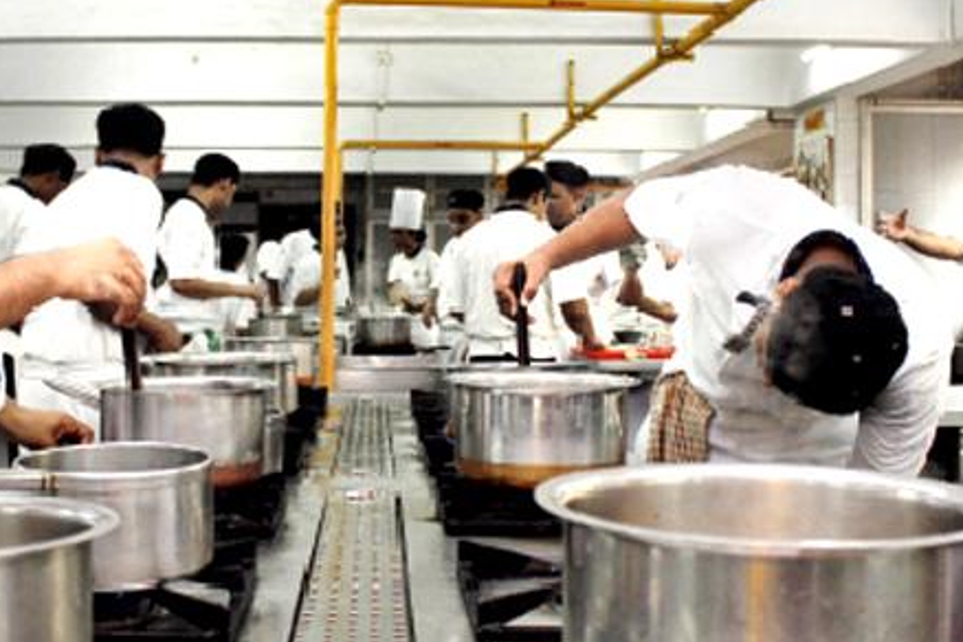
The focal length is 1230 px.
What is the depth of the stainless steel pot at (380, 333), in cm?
593.2
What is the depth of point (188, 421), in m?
1.415
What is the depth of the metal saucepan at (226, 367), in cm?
201.6
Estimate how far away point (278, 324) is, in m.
5.783
